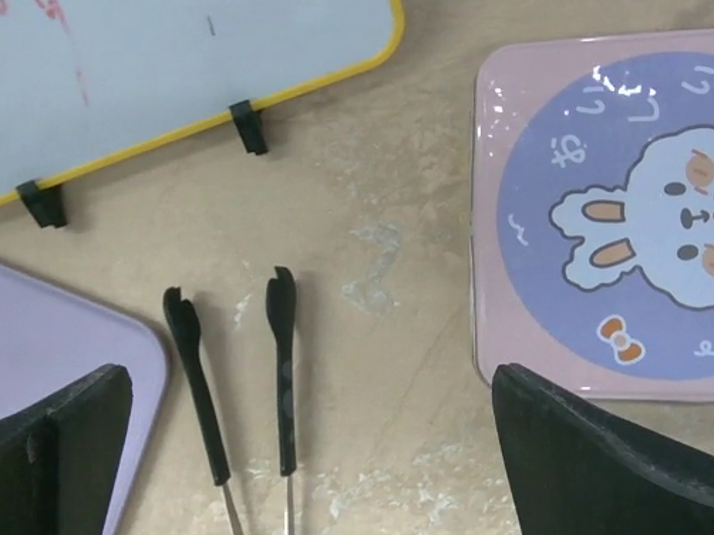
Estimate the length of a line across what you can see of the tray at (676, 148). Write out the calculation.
Actual span ≈ 17.9 cm
Opposite edges: (672, 33), (679, 398)
Span in the image = √((679 − 672)² + (398 − 33)²) = 365 px
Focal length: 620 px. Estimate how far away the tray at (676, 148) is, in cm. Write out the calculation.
Depth = focal length × actual span / span in the image = 620 × 17.9 / 365 = 30.4 cm
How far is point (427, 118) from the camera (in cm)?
38.4
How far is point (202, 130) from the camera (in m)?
0.39
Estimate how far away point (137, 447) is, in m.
0.41
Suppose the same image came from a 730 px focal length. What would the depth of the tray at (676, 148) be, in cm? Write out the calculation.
Depth = focal length × actual span / span in the image = 730 × 17.9 / 365 = 35.8 cm
